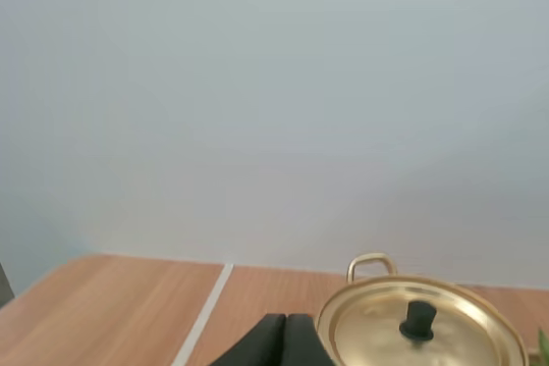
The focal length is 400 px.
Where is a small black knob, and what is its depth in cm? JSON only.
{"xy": [416, 327], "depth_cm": 31.2}
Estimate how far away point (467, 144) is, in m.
0.450
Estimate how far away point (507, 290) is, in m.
0.528
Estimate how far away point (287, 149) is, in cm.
46.5
